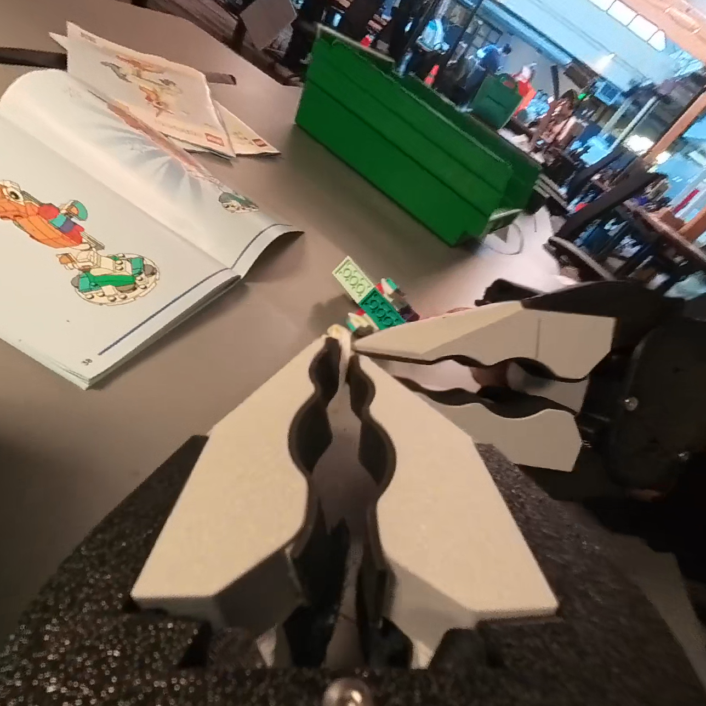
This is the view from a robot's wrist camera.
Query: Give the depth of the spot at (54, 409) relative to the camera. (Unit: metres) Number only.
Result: 0.159
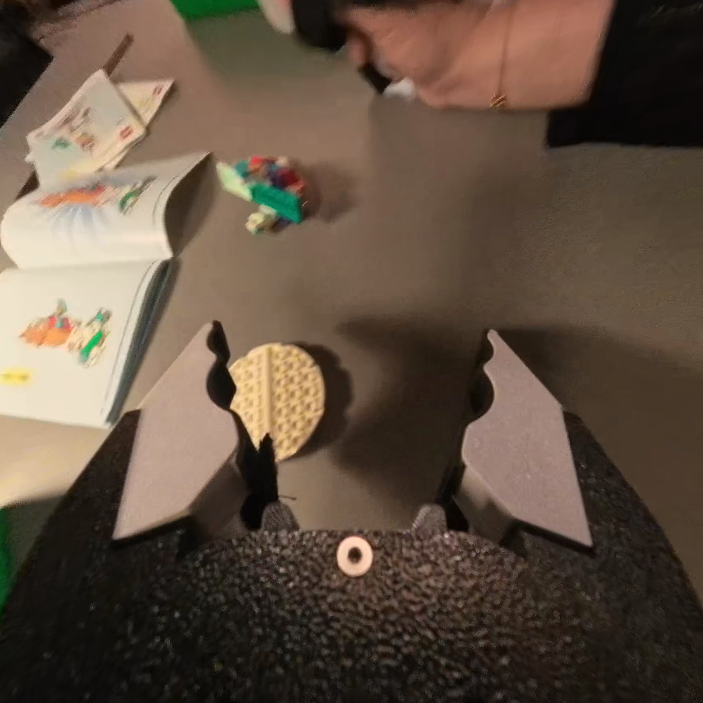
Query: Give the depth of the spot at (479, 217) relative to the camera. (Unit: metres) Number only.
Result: 0.174
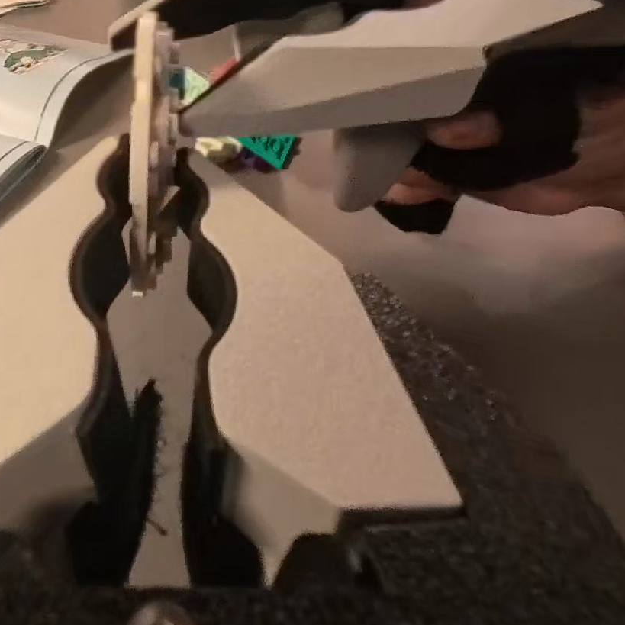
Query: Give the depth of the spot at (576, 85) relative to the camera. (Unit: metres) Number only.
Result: 0.157
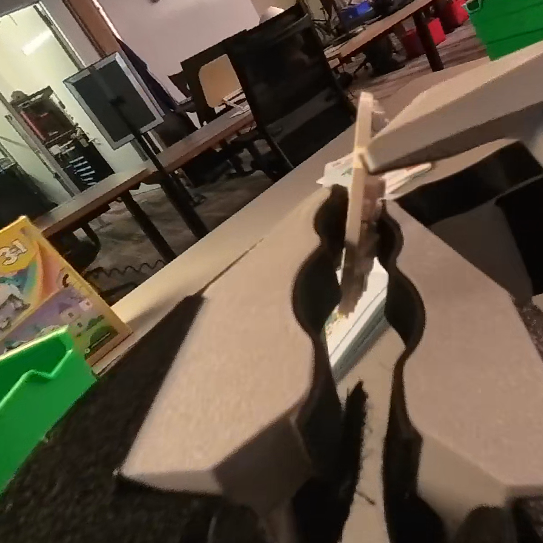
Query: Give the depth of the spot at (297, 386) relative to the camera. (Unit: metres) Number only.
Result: 0.078
